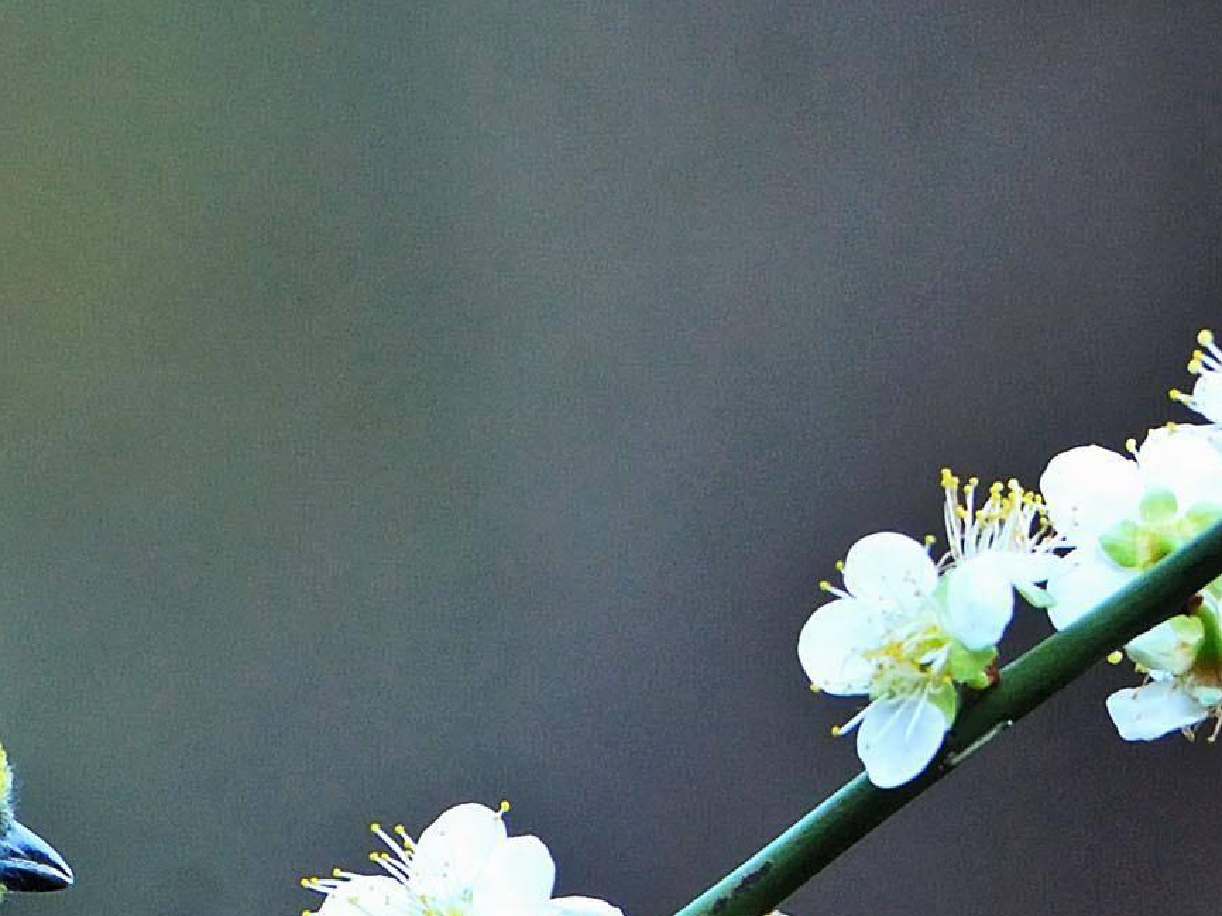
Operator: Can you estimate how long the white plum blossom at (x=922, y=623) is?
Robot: 2.1 cm
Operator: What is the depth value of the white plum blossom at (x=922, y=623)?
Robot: 23.8 cm
